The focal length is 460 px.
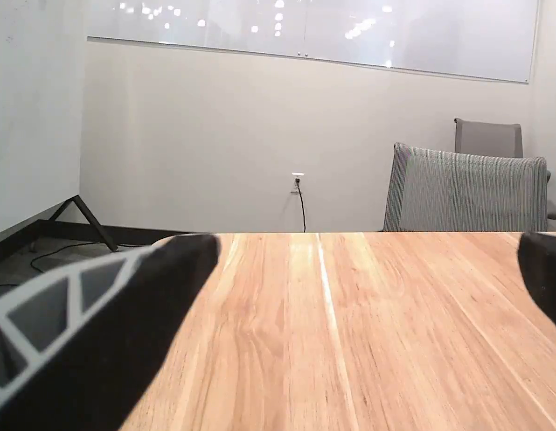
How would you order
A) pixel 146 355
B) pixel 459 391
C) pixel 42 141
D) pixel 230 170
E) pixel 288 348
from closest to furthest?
1. pixel 146 355
2. pixel 459 391
3. pixel 288 348
4. pixel 42 141
5. pixel 230 170

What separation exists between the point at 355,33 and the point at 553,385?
2458mm

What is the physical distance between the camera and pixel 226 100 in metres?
2.722

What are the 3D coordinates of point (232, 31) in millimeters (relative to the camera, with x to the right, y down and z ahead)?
(-299, -1060, 2612)

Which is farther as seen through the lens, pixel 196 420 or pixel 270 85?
pixel 270 85

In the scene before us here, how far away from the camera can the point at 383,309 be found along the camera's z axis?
2.191 feet

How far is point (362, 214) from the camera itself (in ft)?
9.403

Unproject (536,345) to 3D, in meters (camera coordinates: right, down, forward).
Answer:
(0.329, 0.182, 0.564)

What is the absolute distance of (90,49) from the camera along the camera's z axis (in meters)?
2.678

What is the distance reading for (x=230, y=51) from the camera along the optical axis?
8.672 feet

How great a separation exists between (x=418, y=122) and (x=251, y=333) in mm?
2384

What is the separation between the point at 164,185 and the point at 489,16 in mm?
2289

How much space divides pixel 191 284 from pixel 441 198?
4.097 ft

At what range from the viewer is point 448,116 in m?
2.686

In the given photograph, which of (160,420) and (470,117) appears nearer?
(160,420)

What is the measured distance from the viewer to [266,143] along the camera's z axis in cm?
277.9

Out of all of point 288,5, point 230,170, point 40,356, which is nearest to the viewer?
point 40,356

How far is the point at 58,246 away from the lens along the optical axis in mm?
2783

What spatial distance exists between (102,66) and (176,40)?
0.468 metres

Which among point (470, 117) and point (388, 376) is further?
point (470, 117)

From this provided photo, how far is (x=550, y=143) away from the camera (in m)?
2.433

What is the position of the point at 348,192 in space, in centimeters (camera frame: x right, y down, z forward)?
(42.1, -11.9, 283.6)

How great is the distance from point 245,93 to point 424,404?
2.442m
